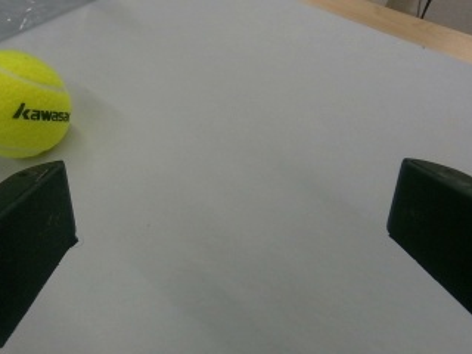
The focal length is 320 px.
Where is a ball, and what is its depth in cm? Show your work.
Pixel: (9, 103)
Edges: (10, 50), (10, 157)
Apparent span = 157 - 50 = 107 px
Actual span ~ 6.3 cm
Distance from the camera = focal length * actual span / apparent span = 320 * 6.3 / 107 = 18.8 cm
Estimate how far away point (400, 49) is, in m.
0.308
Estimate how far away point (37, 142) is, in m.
0.199
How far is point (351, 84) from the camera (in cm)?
27.6
